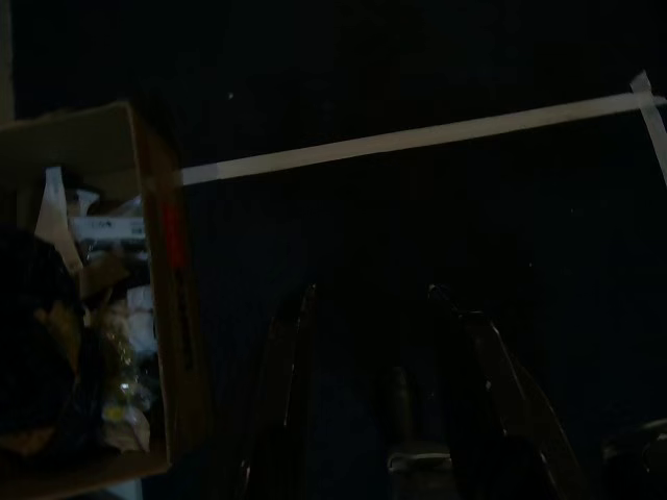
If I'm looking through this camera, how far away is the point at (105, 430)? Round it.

approximately 55 cm

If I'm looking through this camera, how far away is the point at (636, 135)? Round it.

approximately 74 cm

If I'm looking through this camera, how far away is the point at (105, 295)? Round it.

approximately 58 cm

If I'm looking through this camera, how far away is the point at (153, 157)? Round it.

approximately 59 cm

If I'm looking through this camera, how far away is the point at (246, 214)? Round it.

approximately 69 cm

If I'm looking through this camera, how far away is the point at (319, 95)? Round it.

approximately 74 cm

